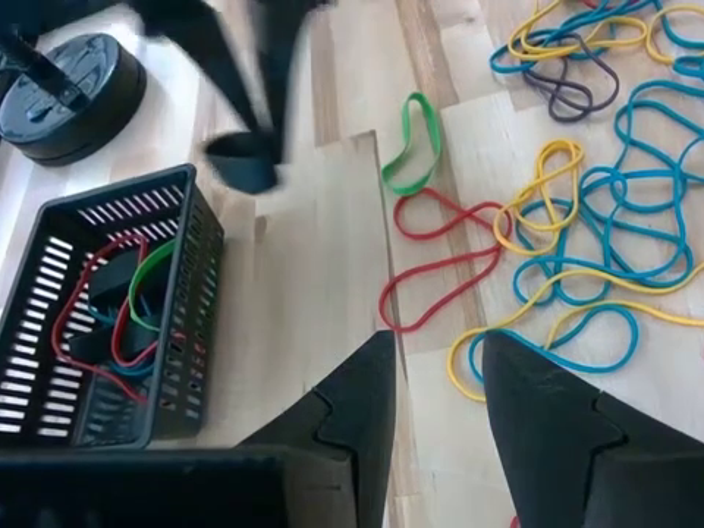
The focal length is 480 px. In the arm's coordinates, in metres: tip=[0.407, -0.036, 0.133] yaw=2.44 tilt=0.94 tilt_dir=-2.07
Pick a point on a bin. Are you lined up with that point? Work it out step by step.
Bin: pixel (87, 314)
Where the gripper would land if lowered straight down: (495, 453)
Gap right in the picture ≈ -0.241 m
Gap up in the picture ≈ 0.090 m
Picture right, in the arm's axes = (cos(yaw), sin(yaw)) = (cos(2.44), sin(2.44)) = (-0.764, 0.645)
Picture up, in the arm's axes = (-sin(yaw), cos(yaw)) = (-0.645, -0.764)
Move = gap right × picture right + gap up × picture up = -0.241 × (-0.764, 0.645) + 0.090 × (-0.645, -0.764) = (0.126, -0.224) m
New position = tip + move = (0.407, -0.036) + (0.126, -0.224) = (0.533, -0.260) m
Distance to move = √(0.126² + (-0.224)²) = 0.257 m
Lined up (within 0.02 m)? 0.257 ≥ 0.02, so no
